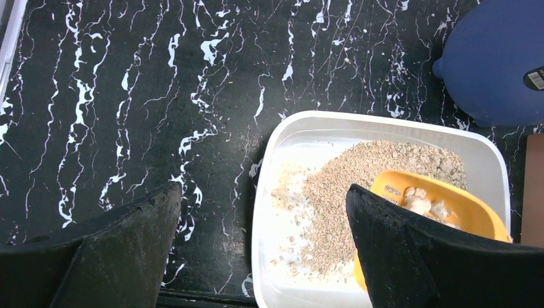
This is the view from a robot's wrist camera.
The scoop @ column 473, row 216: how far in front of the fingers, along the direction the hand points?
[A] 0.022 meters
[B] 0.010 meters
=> [A] 0.022 meters
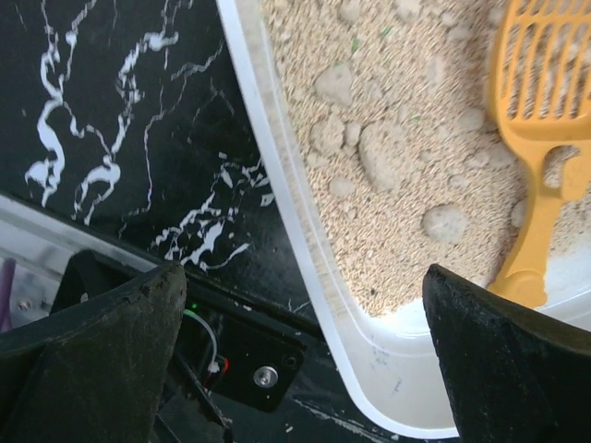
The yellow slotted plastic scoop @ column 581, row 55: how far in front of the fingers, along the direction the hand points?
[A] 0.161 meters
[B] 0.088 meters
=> [A] 0.161 meters
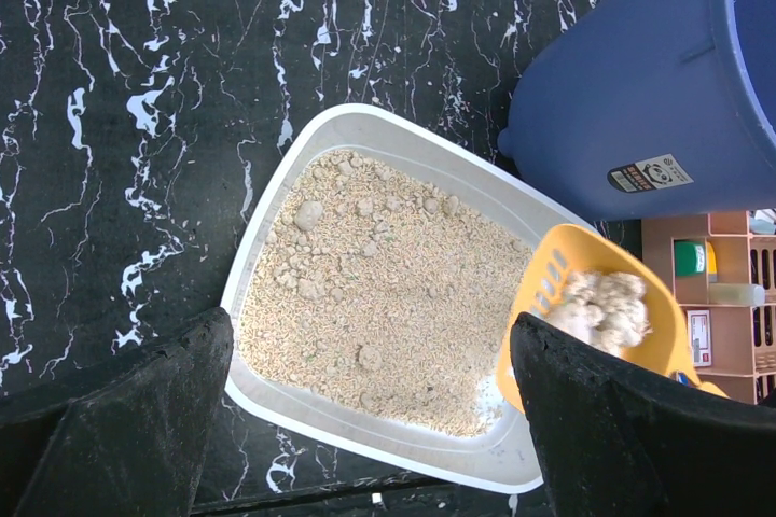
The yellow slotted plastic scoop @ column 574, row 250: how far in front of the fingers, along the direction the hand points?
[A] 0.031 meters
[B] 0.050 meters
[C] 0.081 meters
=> [C] 0.081 meters
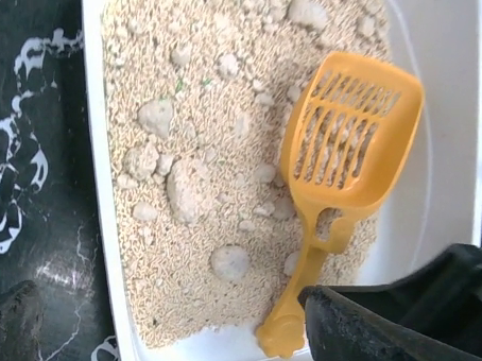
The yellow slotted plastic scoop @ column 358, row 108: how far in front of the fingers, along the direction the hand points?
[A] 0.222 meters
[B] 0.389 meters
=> [A] 0.222 meters
